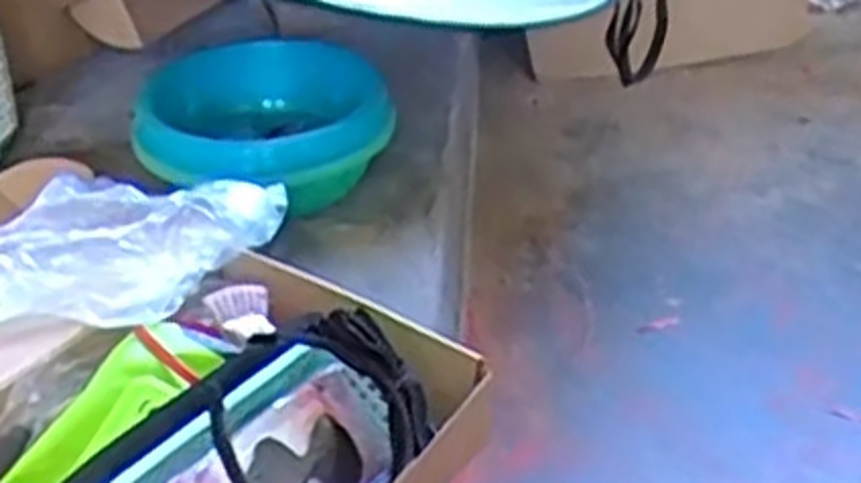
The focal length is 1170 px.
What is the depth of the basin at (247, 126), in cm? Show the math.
Edges: (129, 126), (395, 126)
Physical size ≈ 26.3 cm
Apparent size = 395 - 129 = 266 px
Depth = focal length * physical size / apparent size = 1170 * 26.3 / 266 = 115.7 cm
